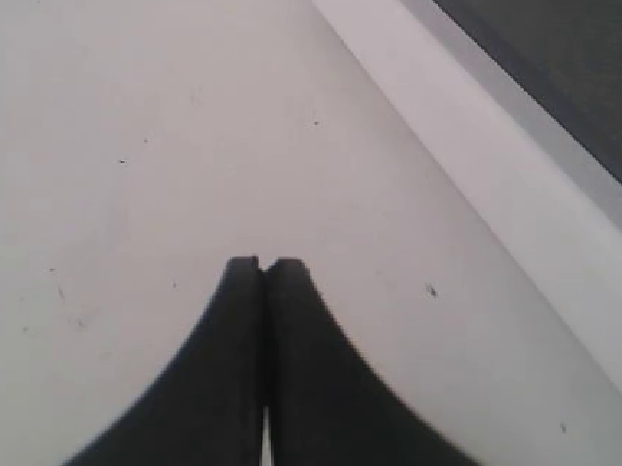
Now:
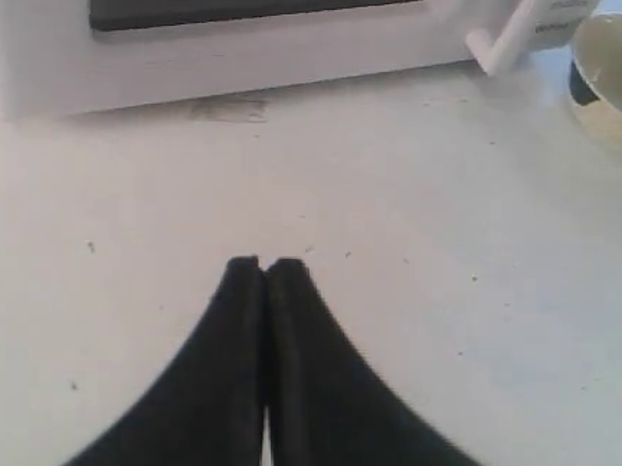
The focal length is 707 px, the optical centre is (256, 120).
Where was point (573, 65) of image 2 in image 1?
out of view
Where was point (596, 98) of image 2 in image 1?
out of view
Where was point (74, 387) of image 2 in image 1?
[437, 292]
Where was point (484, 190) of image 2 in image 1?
out of view
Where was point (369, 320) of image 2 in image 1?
out of view
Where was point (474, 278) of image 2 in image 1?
out of view
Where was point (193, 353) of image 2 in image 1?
on the gripper
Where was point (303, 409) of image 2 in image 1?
on the gripper
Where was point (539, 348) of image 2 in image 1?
out of view
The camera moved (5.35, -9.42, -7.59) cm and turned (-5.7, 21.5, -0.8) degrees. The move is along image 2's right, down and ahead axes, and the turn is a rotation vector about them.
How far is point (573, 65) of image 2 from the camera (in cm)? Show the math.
Same point in image 1: out of view, so can't triangulate
Depth by eye: about 51.8 cm
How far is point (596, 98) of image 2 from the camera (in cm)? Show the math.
Same point in image 1: out of view, so can't triangulate
Depth by eye: about 49.7 cm
